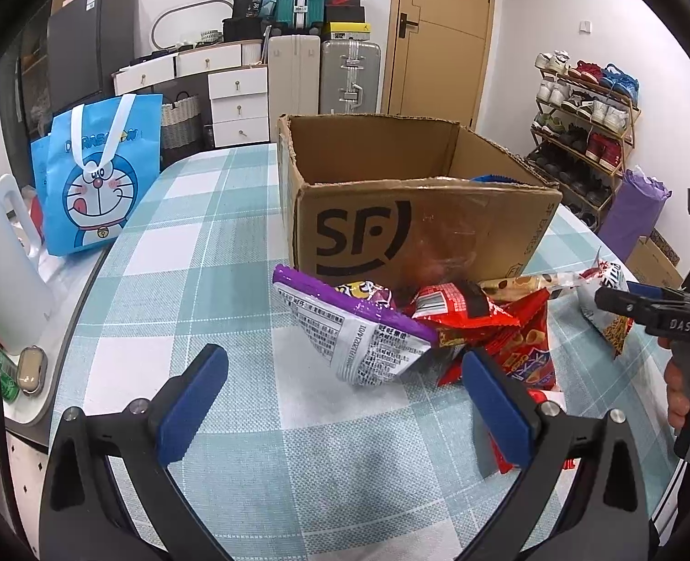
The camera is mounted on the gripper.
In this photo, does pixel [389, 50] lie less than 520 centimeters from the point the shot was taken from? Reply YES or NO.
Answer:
YES
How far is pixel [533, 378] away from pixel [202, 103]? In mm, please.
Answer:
2934 millimeters
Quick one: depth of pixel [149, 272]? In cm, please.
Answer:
29.7 centimeters
